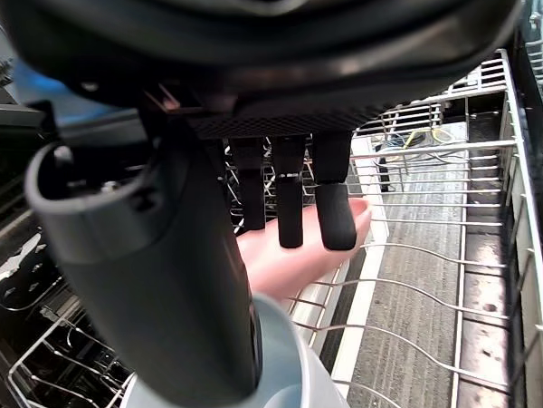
Estimate the distance from the camera to point [202, 169]. Roughly is fine.
Answer:
6 cm
Which one is closer up, point [233, 107] or point [312, 370]?
Answer:
point [233, 107]
how far is it point [202, 169] to point [214, 353]
Roughly is fine.
Answer:
5 cm
Estimate the camera's range to point [314, 162]. Roughly is fine.
Answer:
13 cm
Between point [214, 353] and point [81, 4], which is further from where the shot was taken?
Answer:
point [214, 353]
Point [232, 257] — depth? Roughly is fine.
Answer:
7 cm
